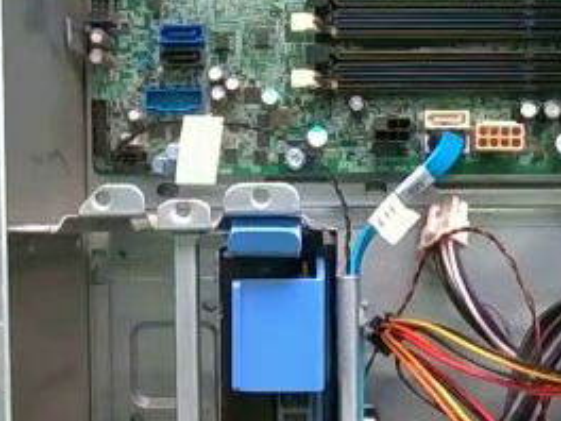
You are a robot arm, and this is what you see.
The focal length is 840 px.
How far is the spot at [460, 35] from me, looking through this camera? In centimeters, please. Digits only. 32.6
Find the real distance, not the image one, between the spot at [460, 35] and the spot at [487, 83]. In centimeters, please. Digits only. 2.2
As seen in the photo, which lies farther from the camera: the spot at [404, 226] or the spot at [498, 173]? spot at [498, 173]
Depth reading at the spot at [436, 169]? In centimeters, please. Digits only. 28.2
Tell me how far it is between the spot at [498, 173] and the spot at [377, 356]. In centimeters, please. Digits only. 8.7
